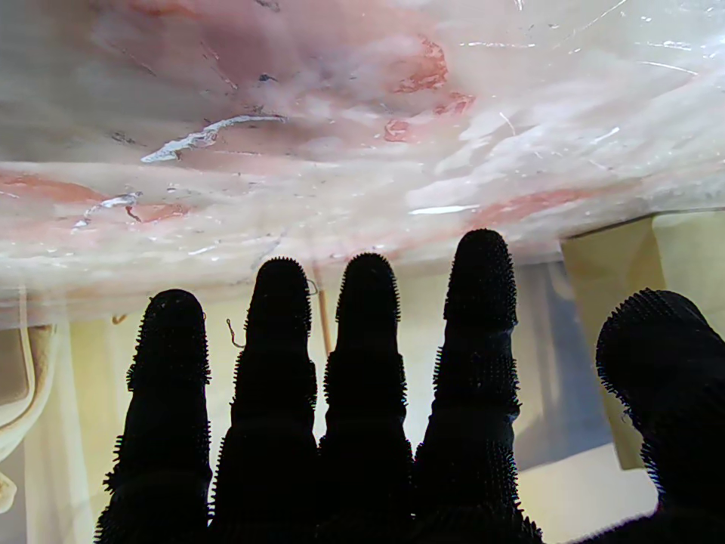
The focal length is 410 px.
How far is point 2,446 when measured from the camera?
41.9cm

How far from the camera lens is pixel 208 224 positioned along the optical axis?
0.606ft

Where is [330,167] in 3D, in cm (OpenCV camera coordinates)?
(-1.1, -3.6, 14.4)

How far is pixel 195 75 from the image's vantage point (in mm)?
83

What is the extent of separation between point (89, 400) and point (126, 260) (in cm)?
35.1

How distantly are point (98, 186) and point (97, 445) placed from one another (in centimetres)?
46.4

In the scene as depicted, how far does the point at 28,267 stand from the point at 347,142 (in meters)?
0.179

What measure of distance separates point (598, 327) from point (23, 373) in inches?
25.37

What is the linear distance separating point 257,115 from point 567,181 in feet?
0.592

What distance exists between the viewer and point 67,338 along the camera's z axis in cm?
47.4

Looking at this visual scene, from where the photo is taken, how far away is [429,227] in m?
0.284

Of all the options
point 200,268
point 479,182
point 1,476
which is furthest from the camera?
point 1,476

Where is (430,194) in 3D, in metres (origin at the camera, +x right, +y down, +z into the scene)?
(0.033, -0.038, 0.202)

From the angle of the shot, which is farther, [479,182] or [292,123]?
[479,182]

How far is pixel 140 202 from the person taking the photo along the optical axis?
0.144 meters

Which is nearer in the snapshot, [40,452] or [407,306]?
[40,452]

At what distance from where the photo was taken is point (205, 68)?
82mm

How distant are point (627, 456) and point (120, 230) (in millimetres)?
552

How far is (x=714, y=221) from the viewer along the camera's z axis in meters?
0.441

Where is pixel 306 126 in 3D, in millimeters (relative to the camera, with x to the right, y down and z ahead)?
(-15, -39, 113)

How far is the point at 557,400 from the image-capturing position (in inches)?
32.08

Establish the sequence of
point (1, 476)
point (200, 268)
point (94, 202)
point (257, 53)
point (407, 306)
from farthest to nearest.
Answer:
point (407, 306)
point (1, 476)
point (200, 268)
point (94, 202)
point (257, 53)

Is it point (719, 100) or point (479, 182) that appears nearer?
point (719, 100)
